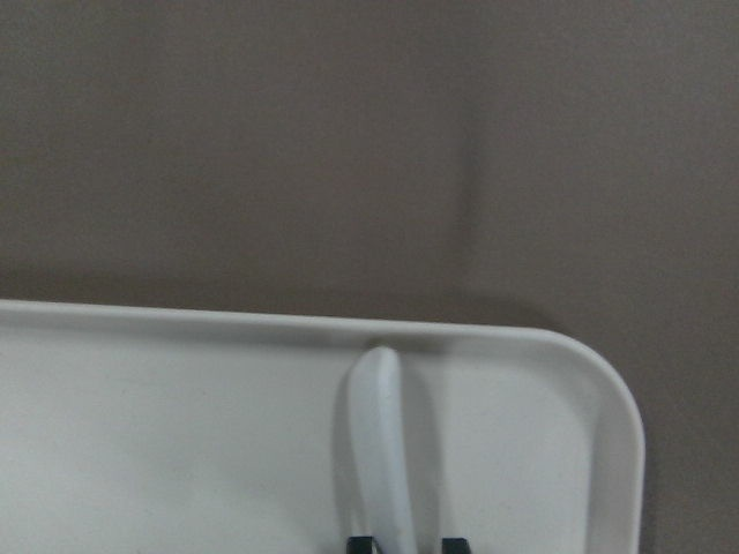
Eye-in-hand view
From the viewpoint of this photo, the spot at <606, 68> is 164 mm away.
The estimated depth of the spot at <133, 409> from the camera is 161 mm.
The spot at <218, 126> lies at roughly 163 mm from the camera.
Relative to the camera, the spot at <568, 149> sits at a depth of 164 mm.
The image puts the spot at <8, 203> at a depth of 162 mm.
